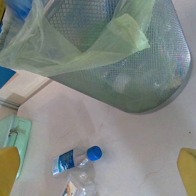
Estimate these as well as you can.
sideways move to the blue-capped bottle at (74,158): 0.052 meters to the left.
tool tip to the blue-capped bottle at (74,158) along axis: 0.195 meters.
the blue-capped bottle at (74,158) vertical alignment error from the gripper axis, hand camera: 0.216 meters down.
